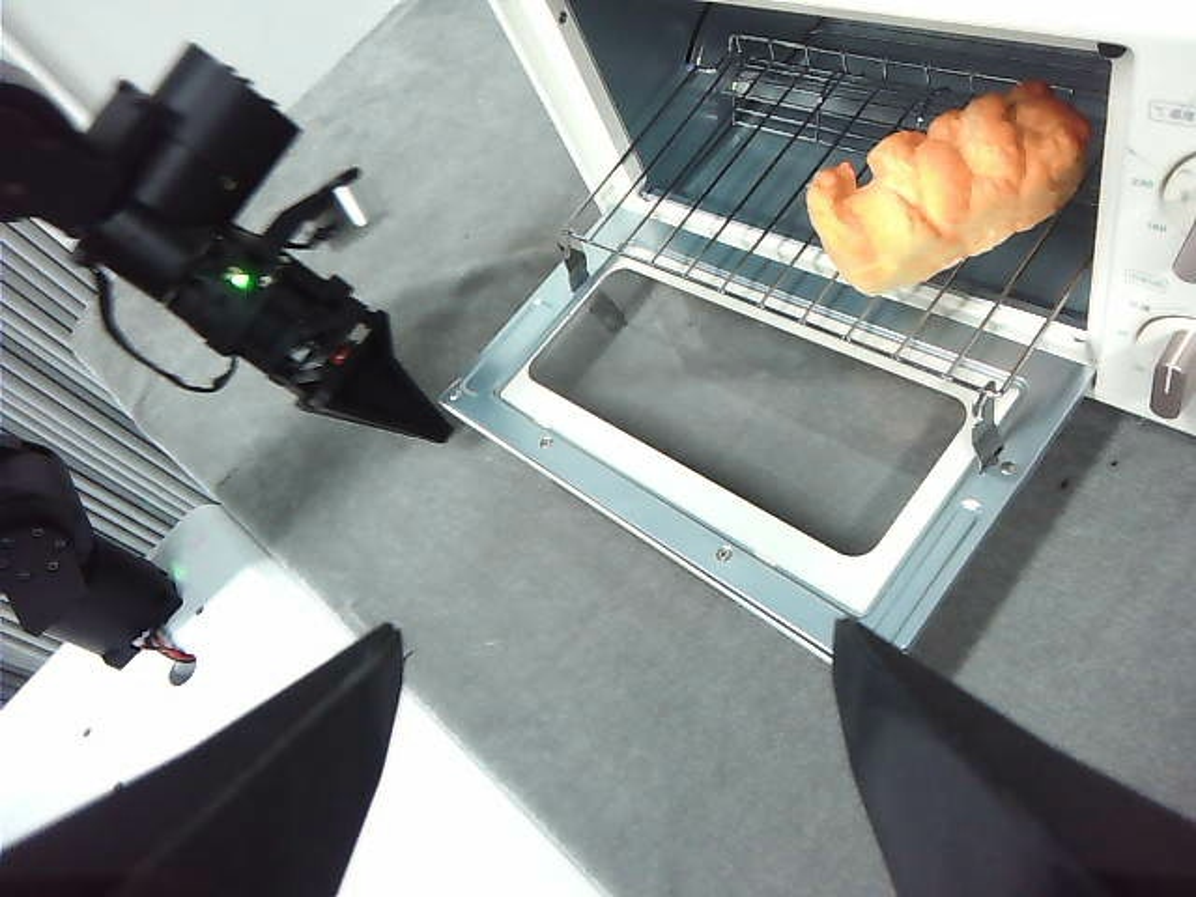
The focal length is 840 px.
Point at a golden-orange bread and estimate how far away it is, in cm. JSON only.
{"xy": [995, 167], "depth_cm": 31.9}
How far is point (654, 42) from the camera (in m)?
0.439
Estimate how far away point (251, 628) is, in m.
0.505
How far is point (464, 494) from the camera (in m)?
0.499
